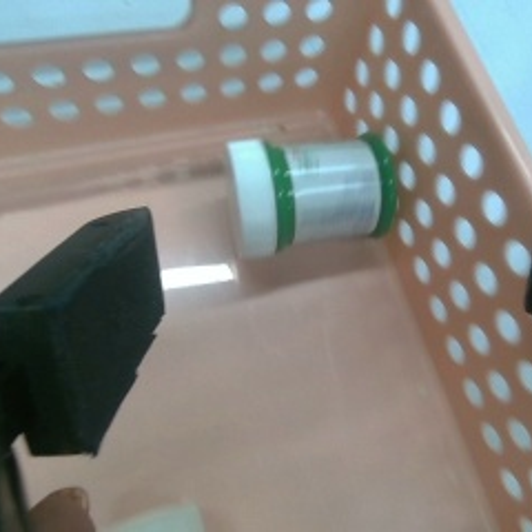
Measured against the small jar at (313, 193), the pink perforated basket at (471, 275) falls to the right in the image.
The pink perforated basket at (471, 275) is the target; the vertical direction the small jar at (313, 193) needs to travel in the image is down.
